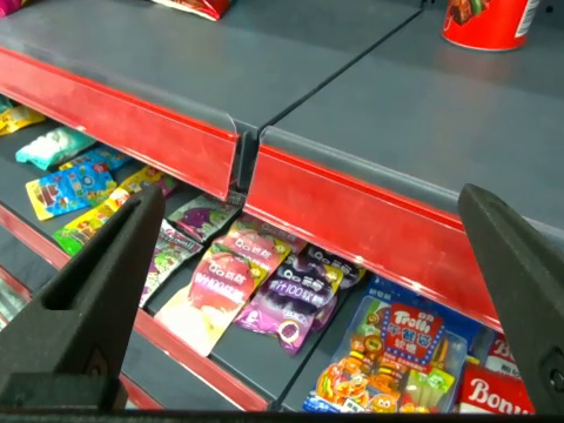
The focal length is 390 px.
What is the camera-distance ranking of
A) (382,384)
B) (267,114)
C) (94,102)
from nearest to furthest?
(267,114) → (94,102) → (382,384)

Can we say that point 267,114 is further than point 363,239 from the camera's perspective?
Yes

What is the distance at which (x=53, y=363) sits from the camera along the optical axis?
6.7cm

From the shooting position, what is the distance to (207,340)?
0.589 m

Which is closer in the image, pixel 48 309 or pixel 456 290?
pixel 48 309

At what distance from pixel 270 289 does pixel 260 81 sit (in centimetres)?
42.5

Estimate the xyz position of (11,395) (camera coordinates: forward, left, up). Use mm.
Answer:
(62, 43, -29)

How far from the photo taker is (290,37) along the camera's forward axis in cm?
34.5

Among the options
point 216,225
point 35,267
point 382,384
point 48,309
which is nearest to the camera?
point 48,309

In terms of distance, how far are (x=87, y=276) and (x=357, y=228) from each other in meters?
0.139

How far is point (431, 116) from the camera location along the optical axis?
0.779ft

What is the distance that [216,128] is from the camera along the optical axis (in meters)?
0.236

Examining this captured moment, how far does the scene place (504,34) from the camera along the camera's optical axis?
1.000 ft

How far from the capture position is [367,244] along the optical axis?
197 mm

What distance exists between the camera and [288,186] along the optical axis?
0.699 ft

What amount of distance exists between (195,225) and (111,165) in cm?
29.6

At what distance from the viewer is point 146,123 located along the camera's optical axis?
0.867 ft

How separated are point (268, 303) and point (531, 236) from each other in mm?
545

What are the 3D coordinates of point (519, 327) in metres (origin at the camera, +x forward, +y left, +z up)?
(0.093, -0.057, -0.028)

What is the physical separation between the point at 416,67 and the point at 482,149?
0.111 metres

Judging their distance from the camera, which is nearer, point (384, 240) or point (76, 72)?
point (384, 240)

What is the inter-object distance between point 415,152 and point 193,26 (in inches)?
10.55

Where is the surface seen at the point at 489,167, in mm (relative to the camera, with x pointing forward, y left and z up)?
(199, -106, 22)
